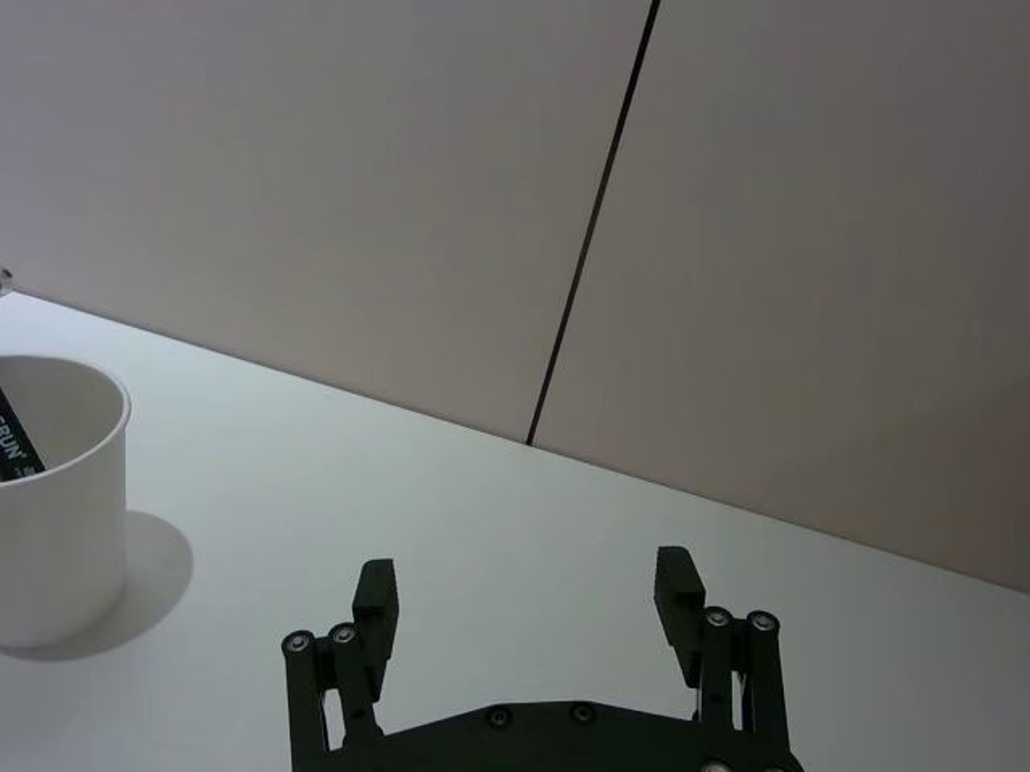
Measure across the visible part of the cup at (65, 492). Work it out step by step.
Actual size ~ 13.1 cm
Edge pixels: (65, 359), (65, 639)
Size in pixels = 639 - 359 = 280 px
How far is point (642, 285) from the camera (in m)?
0.41
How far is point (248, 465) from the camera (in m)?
0.41
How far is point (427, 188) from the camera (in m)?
0.40
